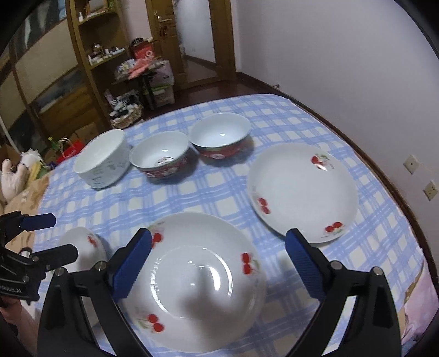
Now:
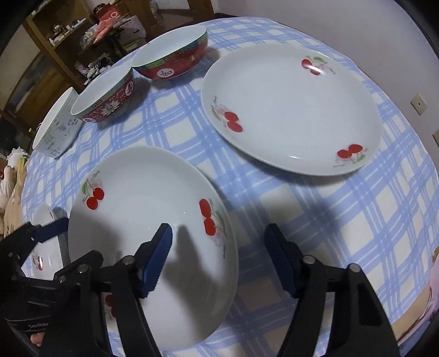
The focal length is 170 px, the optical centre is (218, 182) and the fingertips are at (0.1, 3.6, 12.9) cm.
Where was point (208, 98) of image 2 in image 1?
[250, 187]
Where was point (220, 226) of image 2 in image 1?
[255, 268]
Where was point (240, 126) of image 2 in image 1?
[268, 209]
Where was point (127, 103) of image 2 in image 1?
[181, 169]
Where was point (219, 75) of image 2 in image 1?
[258, 169]
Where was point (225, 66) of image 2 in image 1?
[262, 161]
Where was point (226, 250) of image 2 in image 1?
[258, 282]
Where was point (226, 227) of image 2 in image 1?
[260, 269]
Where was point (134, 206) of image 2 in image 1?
[188, 251]
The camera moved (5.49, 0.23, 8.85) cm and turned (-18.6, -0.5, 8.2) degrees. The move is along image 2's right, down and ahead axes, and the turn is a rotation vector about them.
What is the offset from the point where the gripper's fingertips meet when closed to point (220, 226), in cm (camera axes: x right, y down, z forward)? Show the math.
In image 1: (255, 268)
Lens distortion: too large to triangulate
Depth by eye ≈ 11.7 cm
Right of the camera = (x - centre x) · depth / focal length = (220 - 218) · 11.7 / 170 = 0.1 cm
Down from the camera = (y - centre y) · depth / focal length = (226 - 182) · 11.7 / 170 = 3.0 cm
From the fingertips = (right, down, depth) - fingertips = (0.1, 3.0, 11.7) - (0.1, 3.6, 12.9) = (0.0, -0.6, -1.2) cm
Between the fingers? yes
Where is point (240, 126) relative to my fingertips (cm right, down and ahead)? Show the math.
In image 1: (268, 209)
Lens distortion: too large to triangulate
Depth by eye ≈ 14.8 cm
Right of the camera ≈ 2.0 cm
Down from the camera ≈ -5.1 cm
From the fingertips = (right, down, depth) - fingertips = (2.0, -5.1, 14.8) - (0.1, 3.6, 12.9) = (1.9, -8.7, 1.9) cm
Between the fingers? no
